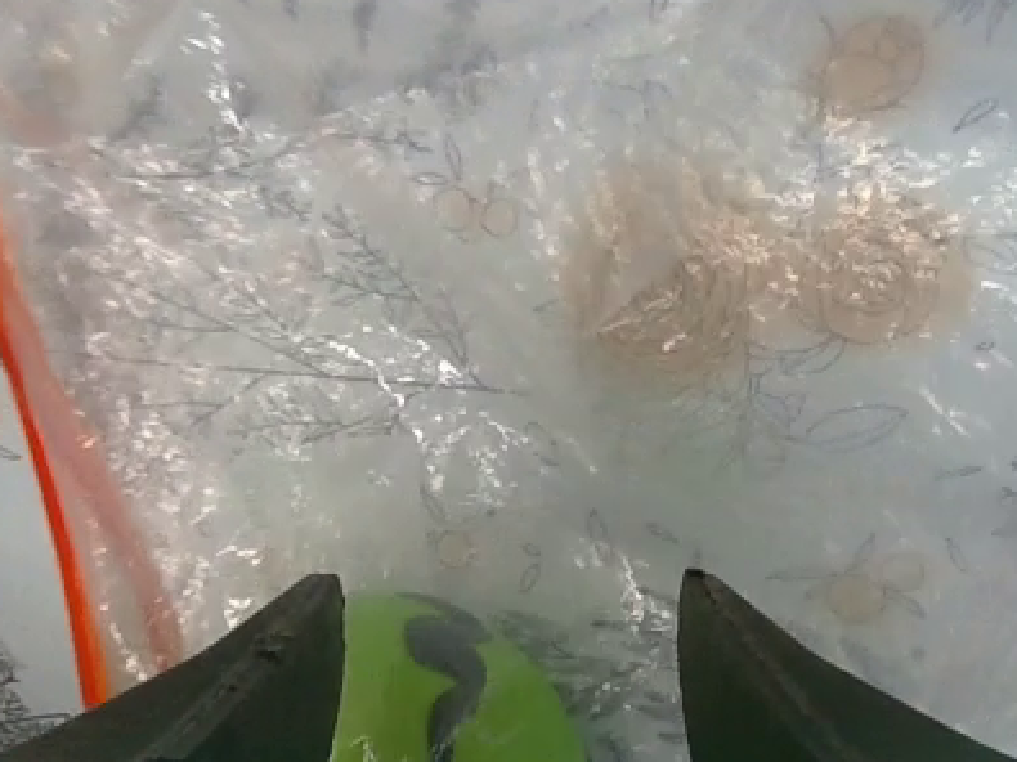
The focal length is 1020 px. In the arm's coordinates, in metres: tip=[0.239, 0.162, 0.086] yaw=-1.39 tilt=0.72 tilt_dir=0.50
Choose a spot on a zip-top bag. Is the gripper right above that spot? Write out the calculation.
Zip-top bag: at (724, 276)
Going straight down, the gripper lands at: (609, 489)
Error right in the picture ≈ 0.023 m
Error up in the picture ≈ 0.046 m
Picture right, in the arm's axes = (cos(yaw), sin(yaw)) = (cos(-1.39), sin(-1.39)) = (0.180, -0.984)
Picture up, in the arm's axes = (-sin(yaw), cos(yaw)) = (0.984, 0.180)
Move = error right × picture right + error up × picture up = 0.023 × (0.180, -0.984) + 0.046 × (0.984, 0.180) = (0.049, -0.014) m
Goal = tip + move = (0.239, 0.162) + (0.049, -0.014) = (0.288, 0.148) m
Distance to move = √(0.049² + (-0.014)²) = 0.051 m
Lined up (within 0.02 m)? 0.051 ≥ 0.02, so no
